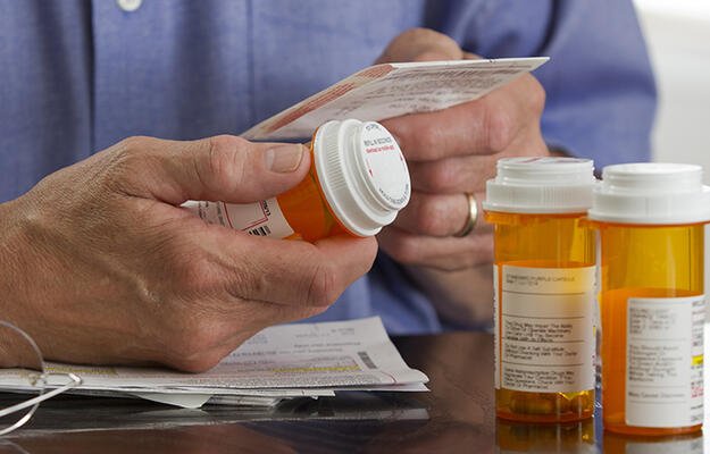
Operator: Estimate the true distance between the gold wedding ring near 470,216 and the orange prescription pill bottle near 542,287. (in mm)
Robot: Somewhere around 219 millimetres.
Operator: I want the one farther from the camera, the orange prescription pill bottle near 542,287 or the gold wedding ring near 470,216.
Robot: The gold wedding ring is further away.
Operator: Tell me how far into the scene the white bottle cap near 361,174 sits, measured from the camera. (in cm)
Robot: Somewhere near 58.8 centimetres.
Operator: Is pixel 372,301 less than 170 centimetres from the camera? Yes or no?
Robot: Yes
